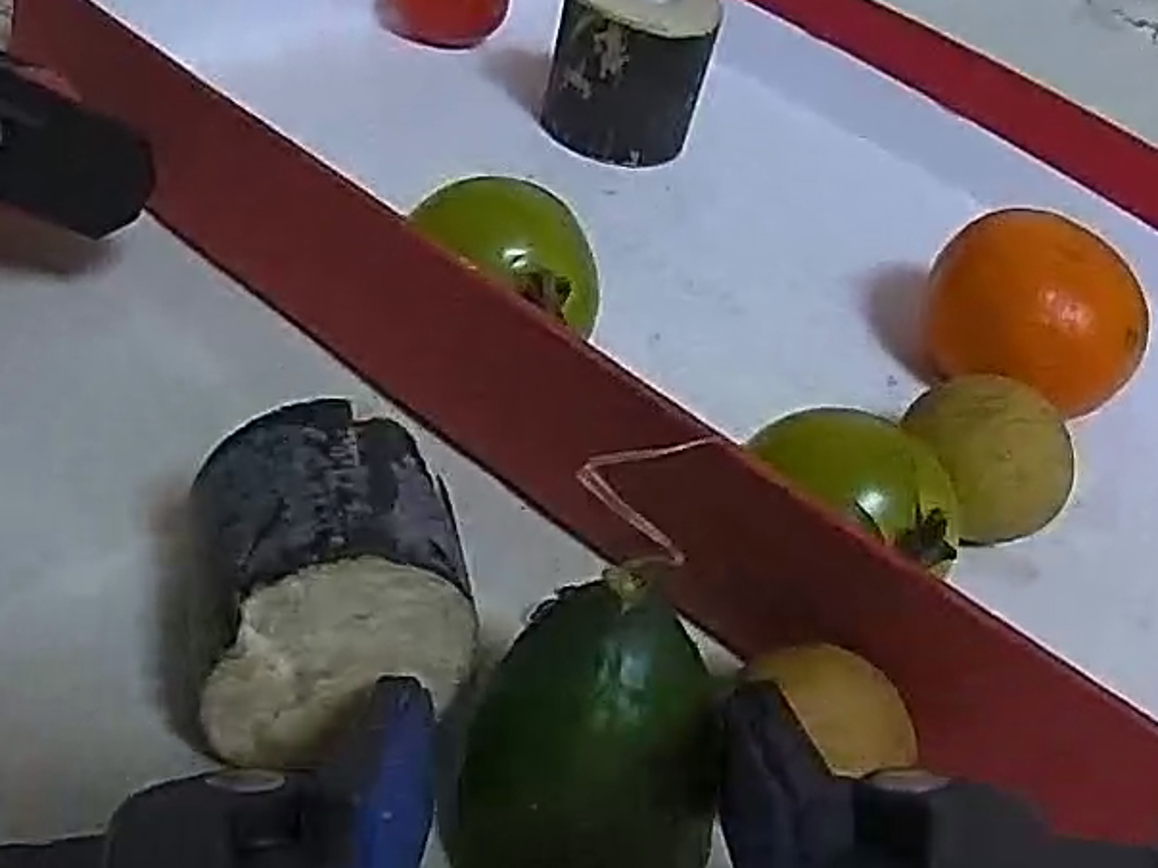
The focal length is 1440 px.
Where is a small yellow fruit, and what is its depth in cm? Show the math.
Position in the image: (990, 430)
Endpoints: (959, 377), (1040, 527)
Size in pixels = √((1040 − 959)² + (527 − 377)²) = 170 px
Real size ≈ 2.8 cm
Distance = focal length × real size ÷ size in pixels = 1440 × 2.8 ÷ 170 = 23.7 cm
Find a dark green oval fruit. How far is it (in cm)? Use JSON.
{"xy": [585, 792], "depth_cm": 13.3}
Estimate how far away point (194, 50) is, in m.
0.315
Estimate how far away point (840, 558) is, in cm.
17.8
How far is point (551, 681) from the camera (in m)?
0.136
